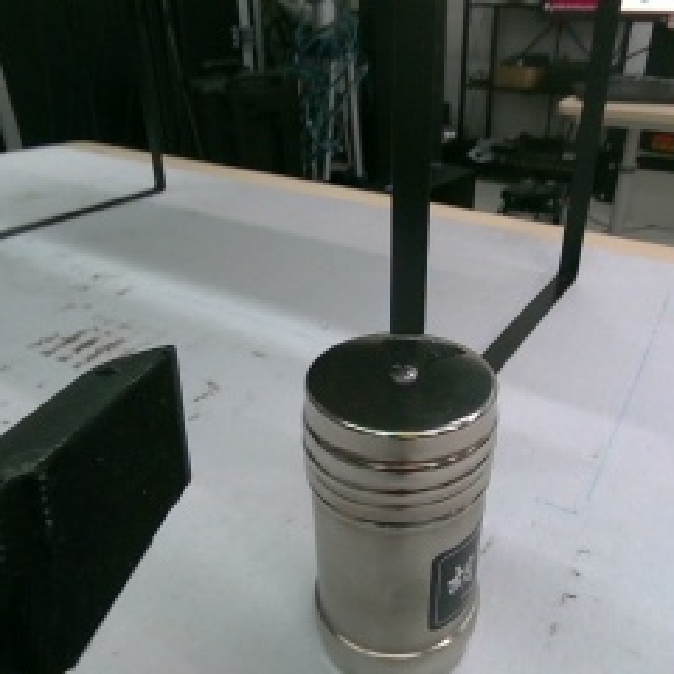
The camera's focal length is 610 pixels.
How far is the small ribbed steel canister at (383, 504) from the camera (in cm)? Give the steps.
Real size ≈ 3.4 cm
Endpoints: (315, 504), (481, 504)
Size in pixels = 481 - 315 = 166 px
Depth = focal length × real size / size in pixels = 610 × 3.4 / 166 = 12.5 cm
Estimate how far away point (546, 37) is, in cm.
301.4
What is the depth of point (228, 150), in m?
2.00
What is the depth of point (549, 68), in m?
2.79
